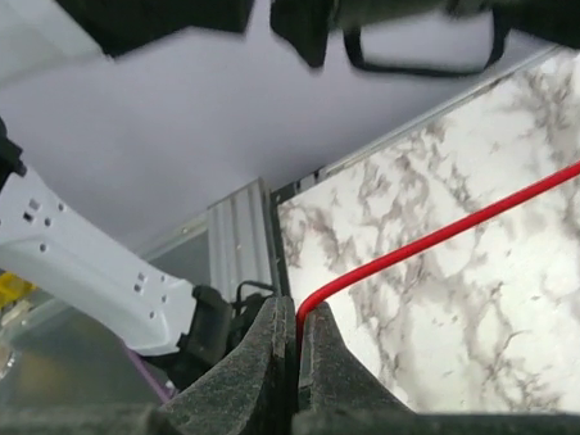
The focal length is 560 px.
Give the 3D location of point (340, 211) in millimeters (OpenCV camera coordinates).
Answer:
(63, -7, 681)

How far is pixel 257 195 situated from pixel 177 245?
0.144 meters

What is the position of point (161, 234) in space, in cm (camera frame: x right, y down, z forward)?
(-19.4, 2.6, 85.6)

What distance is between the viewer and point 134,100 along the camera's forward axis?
2.238ft

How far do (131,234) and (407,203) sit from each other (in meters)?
0.435

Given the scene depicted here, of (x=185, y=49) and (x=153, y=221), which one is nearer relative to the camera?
(x=185, y=49)

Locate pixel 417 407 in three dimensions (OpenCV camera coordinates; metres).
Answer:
(0.115, 0.171, 0.488)

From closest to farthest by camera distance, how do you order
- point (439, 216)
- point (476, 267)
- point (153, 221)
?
point (476, 267) → point (439, 216) → point (153, 221)

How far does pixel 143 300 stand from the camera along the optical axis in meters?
0.460

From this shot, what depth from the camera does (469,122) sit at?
64.4 cm

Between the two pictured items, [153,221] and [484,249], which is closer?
[484,249]

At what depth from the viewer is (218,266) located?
29.42 inches

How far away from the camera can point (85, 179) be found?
0.762 m

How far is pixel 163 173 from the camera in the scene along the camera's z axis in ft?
2.530

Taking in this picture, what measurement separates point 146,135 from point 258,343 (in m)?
0.650

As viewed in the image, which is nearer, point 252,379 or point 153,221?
point 252,379

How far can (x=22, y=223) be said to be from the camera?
38.1cm

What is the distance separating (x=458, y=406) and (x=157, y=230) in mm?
534

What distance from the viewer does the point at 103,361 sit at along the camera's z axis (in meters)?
0.770

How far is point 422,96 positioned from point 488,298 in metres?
0.314

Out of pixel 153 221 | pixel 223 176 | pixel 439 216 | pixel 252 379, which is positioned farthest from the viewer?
pixel 153 221

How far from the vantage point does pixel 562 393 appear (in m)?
0.427

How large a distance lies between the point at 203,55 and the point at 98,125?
0.536ft
